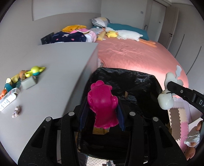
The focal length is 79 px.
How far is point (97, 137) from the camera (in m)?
0.324
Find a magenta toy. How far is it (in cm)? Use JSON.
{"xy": [102, 103], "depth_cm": 8.9}
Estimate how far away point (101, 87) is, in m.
0.100
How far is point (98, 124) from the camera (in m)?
0.091
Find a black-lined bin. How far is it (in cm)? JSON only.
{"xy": [140, 81], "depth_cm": 37.4}
